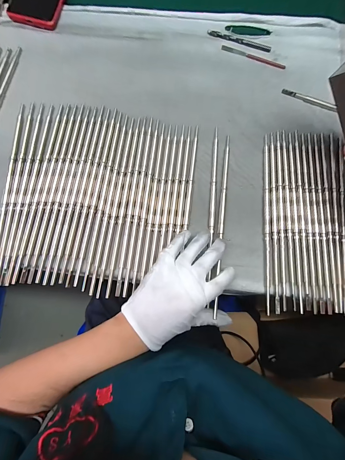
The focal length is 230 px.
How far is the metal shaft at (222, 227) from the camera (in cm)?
32.5
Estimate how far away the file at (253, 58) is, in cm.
37.7
